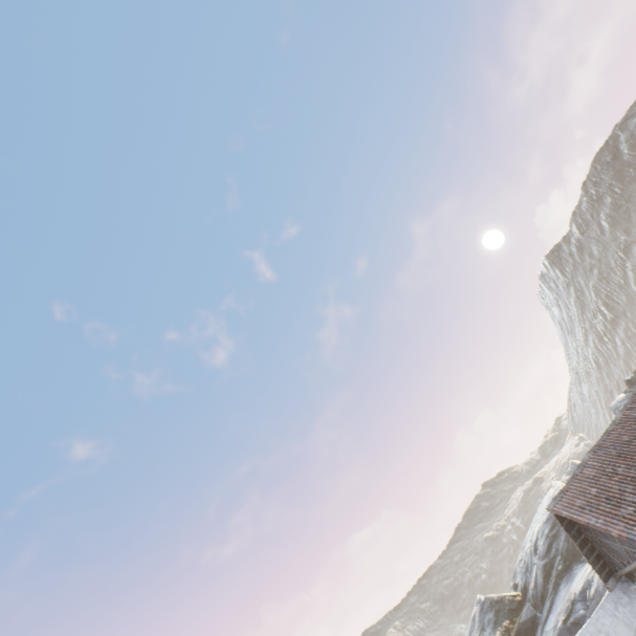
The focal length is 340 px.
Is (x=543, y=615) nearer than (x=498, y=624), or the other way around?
(x=543, y=615)

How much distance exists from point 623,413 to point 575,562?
52.0 feet

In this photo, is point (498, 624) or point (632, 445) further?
point (498, 624)

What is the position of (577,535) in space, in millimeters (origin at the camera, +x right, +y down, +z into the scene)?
(11075, 9323, 14452)

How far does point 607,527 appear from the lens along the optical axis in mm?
12299

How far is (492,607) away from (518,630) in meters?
2.66

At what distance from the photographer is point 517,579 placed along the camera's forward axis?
3115 centimetres

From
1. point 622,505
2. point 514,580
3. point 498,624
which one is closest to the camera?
point 622,505

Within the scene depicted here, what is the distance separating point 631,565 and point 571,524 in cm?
203

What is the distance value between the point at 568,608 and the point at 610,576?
9.47 m

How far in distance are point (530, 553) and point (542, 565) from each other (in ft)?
10.3

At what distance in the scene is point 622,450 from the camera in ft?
47.8

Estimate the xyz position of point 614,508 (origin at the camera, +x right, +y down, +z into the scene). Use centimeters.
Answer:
(1106, 714, 1267)

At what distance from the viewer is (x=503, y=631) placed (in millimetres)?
25647

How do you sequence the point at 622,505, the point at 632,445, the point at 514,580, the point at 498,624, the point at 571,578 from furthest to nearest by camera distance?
the point at 514,580
the point at 498,624
the point at 571,578
the point at 632,445
the point at 622,505

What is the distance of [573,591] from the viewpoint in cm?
2130

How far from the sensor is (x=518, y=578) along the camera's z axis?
31.1 m

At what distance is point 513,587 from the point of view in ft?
103

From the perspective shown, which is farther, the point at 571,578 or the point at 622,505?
the point at 571,578

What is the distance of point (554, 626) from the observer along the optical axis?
841 inches

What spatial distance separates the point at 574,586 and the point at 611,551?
11952mm

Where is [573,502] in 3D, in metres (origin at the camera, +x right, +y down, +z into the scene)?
(10.53, 7.62, 13.96)

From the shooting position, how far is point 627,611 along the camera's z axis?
14.1 m
